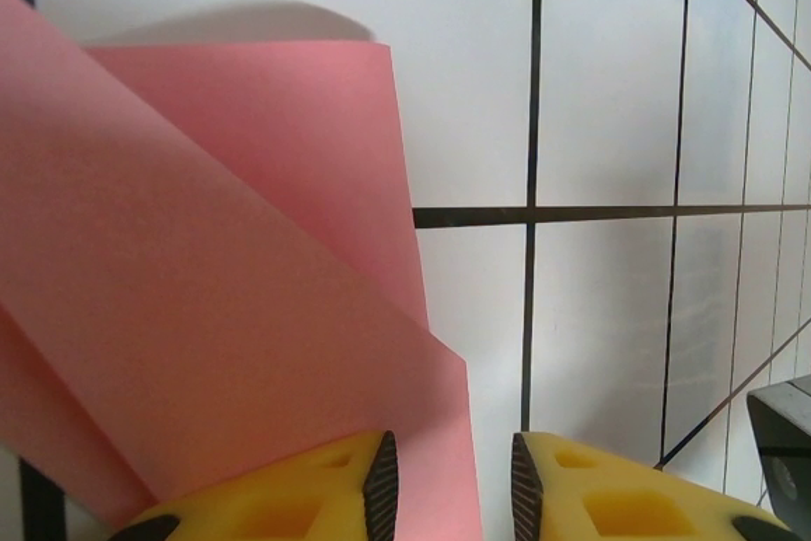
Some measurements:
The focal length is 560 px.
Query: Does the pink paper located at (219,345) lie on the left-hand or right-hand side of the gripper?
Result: left
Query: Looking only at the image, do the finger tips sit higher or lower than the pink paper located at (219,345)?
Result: lower
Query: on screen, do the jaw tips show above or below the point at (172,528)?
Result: above
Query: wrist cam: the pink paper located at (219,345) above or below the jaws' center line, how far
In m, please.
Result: up 0.029 m
